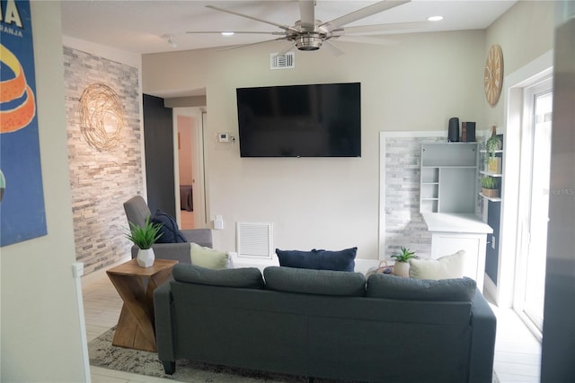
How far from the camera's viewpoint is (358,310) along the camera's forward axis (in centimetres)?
245

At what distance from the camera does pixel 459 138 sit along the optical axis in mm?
4629

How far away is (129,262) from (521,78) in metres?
3.64

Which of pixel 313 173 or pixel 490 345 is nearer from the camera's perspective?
pixel 490 345

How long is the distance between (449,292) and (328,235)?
9.49 feet

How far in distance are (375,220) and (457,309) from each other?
9.01ft

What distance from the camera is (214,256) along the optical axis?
114 inches

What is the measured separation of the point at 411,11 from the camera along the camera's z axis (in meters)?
3.88

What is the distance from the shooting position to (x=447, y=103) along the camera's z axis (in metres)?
4.74

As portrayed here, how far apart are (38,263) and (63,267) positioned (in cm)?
17

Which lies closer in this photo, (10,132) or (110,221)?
(10,132)

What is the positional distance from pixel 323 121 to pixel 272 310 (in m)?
2.88

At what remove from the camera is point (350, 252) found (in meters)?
2.73

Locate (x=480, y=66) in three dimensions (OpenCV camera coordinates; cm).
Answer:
(221, -143, 462)

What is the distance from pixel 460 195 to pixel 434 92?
125 cm

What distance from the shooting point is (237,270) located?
266 centimetres

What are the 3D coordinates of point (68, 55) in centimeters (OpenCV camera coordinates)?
(-240, -150, 442)

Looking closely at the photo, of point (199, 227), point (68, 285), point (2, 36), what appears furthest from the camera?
point (199, 227)

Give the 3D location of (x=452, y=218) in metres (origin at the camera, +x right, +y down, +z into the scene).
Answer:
(1.83, 0.30, 4.48)

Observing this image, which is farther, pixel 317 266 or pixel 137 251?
pixel 137 251

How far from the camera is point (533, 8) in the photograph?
3.27 meters

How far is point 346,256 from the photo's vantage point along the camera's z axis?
8.89 ft

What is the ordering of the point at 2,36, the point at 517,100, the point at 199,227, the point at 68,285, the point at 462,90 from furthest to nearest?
the point at 199,227 → the point at 462,90 → the point at 517,100 → the point at 68,285 → the point at 2,36
